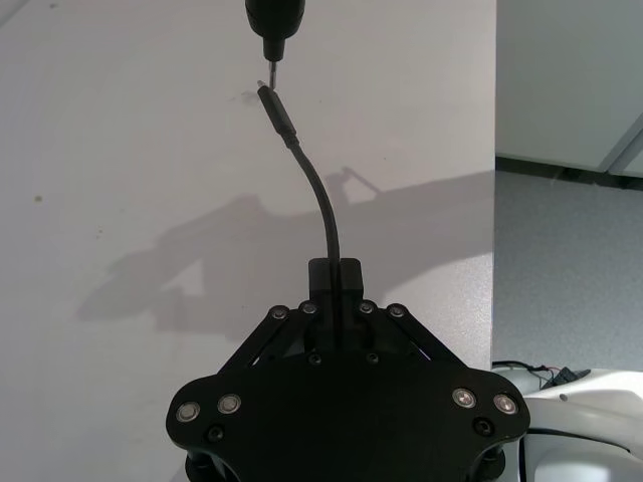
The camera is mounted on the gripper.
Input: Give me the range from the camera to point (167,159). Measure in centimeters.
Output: 31.8 cm
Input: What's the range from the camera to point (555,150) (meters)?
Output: 1.122 m
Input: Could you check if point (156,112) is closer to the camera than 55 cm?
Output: yes
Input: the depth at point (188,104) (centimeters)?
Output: 34.8 cm
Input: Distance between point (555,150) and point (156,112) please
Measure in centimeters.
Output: 113.8 cm
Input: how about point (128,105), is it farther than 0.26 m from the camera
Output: yes
